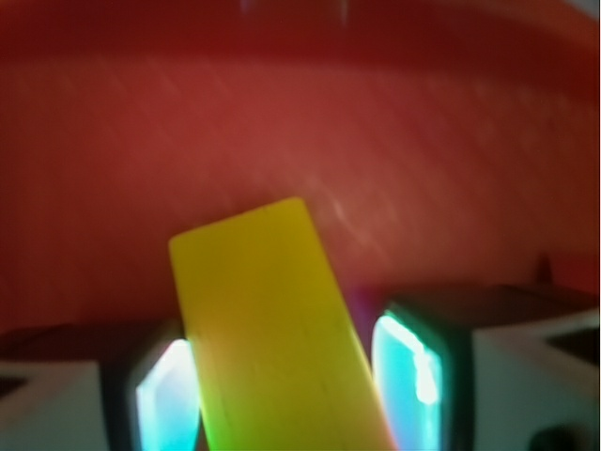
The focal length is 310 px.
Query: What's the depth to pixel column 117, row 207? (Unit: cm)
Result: 8 cm
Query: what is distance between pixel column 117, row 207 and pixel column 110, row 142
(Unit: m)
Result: 0.02 m
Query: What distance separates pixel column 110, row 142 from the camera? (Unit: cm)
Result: 8 cm
